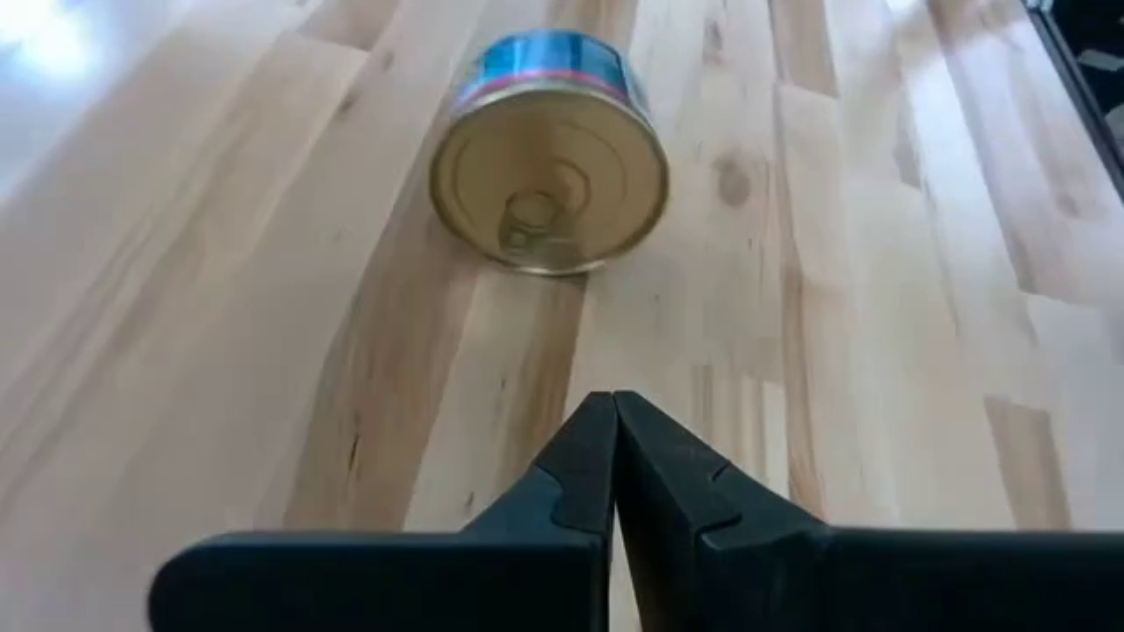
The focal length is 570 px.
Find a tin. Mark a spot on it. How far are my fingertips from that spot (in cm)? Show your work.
Where the fingertips would meet: pixel (618, 420), depth ≈ 11.0 cm
Tin: pixel (548, 172), depth ≈ 20.0 cm
Ahead = object depth − fingertip depth = 20.0 − 11.0 = 9.0 cm
Right of the fingertips ≈ -1.6 cm
Down from the fingertips ≈ -7.1 cm
Distance = √(ahead² + right² + down²) = √(9.0² + (-1.6)² + (-7.1)²) = 11.6 cm
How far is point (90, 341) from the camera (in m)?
0.193
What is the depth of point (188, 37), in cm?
27.5
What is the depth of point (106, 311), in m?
0.199
